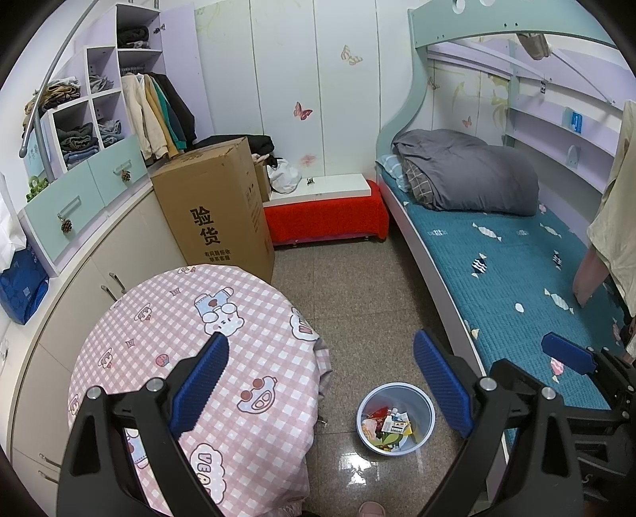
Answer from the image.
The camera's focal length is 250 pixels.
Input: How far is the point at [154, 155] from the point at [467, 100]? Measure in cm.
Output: 208.7 cm
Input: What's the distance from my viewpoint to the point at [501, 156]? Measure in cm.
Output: 100.4 cm
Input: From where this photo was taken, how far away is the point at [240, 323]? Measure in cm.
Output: 40.0 cm
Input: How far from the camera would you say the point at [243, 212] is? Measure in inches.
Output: 43.0 in
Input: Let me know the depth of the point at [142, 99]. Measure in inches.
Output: 30.8 in
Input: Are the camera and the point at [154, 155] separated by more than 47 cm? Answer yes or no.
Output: yes
